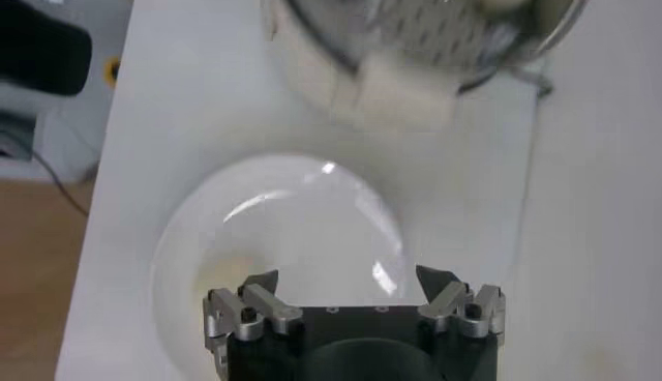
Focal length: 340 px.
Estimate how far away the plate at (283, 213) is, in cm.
40.3
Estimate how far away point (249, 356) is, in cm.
13.5
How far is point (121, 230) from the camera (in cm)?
38.8
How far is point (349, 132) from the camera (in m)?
0.460
